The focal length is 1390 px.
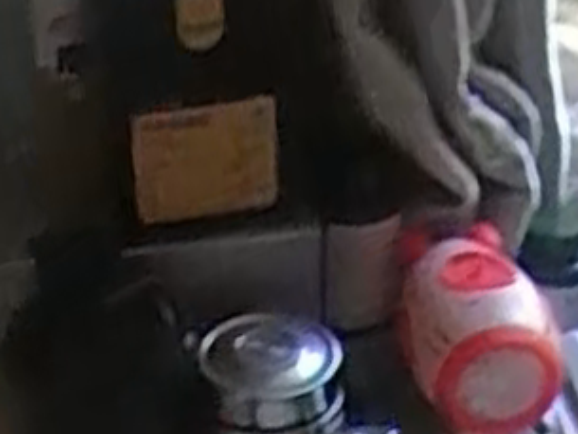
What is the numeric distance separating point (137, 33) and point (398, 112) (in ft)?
0.51

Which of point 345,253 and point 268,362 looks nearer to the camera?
point 268,362

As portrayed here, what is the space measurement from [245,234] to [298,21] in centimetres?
11.8

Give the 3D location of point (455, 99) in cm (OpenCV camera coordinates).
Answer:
(9.0, -6.4, 77.1)

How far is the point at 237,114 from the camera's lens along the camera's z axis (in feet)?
2.37

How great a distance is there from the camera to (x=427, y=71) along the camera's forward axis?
779 mm

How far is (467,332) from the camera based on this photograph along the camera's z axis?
0.72 metres

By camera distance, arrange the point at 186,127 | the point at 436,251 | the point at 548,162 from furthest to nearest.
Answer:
the point at 548,162 → the point at 436,251 → the point at 186,127

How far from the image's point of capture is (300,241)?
77.9 centimetres

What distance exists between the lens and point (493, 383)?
72.4 centimetres

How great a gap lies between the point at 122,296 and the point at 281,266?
12.0cm

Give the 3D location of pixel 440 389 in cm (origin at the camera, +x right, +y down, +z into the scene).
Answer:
(7.7, 8.8, 72.0)

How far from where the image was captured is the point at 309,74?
770 mm

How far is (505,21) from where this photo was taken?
79.8cm

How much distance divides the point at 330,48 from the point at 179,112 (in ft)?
0.30

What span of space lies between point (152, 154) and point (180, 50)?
56 mm

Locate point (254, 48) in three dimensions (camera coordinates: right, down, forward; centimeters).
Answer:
(-1.8, -8.9, 74.4)

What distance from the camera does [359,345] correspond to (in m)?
0.84

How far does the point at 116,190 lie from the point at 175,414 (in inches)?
7.21

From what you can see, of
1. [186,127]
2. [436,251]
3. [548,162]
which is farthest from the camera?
[548,162]

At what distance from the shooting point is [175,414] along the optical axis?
811 millimetres

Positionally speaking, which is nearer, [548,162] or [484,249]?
[484,249]

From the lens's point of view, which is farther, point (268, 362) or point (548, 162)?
point (548, 162)
